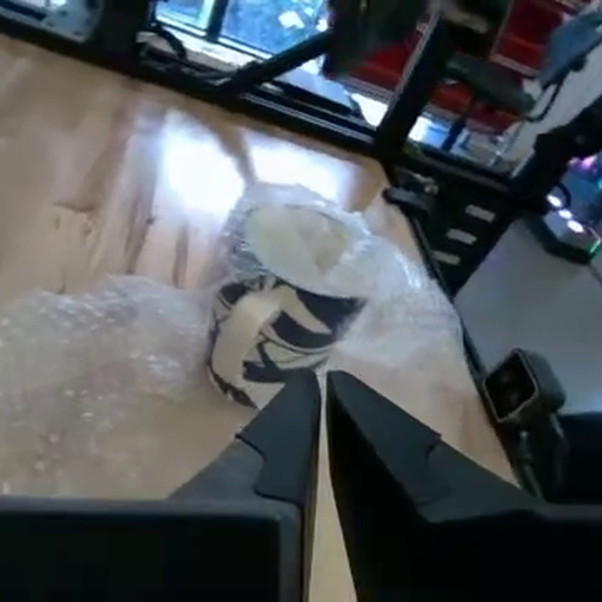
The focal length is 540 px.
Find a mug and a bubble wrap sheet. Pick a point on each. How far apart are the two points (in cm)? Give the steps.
Mug: pixel (290, 303), depth ≈ 27.7 cm
Bubble wrap sheet: pixel (71, 408), depth ≈ 29.6 cm
Offset in the image plane ≈ 13.2 cm
Depth offset = 29.6 - 27.7 = 1.9 cm
Total distance = √(offset in the image plane² + depth offset²) = √(13.2² + 1.9²) = 13.3 cm
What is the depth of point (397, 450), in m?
0.072
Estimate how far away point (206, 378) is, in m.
0.347
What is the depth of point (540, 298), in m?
2.420
